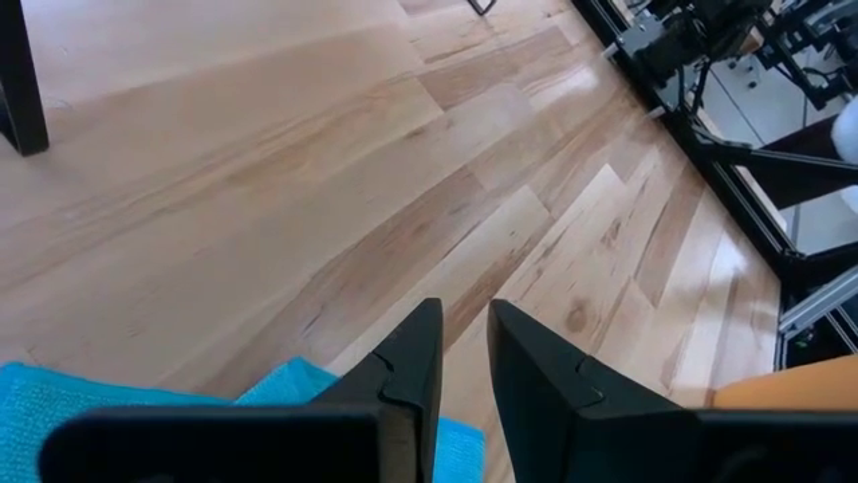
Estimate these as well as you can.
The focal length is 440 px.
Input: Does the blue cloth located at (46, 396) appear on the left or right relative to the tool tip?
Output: Left
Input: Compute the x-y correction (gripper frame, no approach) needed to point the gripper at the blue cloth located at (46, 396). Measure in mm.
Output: 159 millimeters left, 56 millimeters down
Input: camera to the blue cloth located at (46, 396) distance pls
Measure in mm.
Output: 166 millimeters
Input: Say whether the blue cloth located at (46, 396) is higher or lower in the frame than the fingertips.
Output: Lower
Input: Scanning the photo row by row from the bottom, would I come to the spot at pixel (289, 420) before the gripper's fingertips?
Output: Yes
